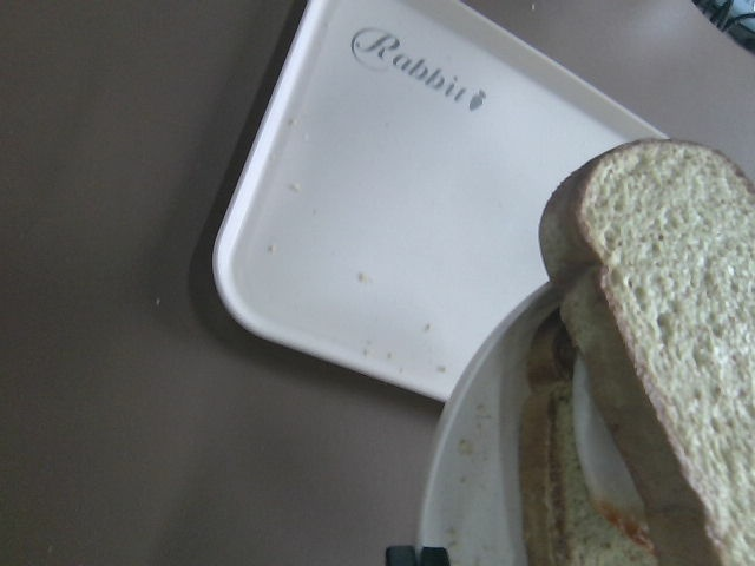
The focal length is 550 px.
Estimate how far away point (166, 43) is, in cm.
25.8
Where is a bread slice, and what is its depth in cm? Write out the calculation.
Position in the image: (649, 229)
Opposite edges: (647, 140), (647, 514)
Apparent size = 514 - 140 = 374 px
True size ≈ 10.6 cm
Depth = focal length × true size / apparent size = 550 × 10.6 / 374 = 15.6 cm
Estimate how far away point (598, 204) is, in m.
0.150
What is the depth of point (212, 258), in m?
0.250
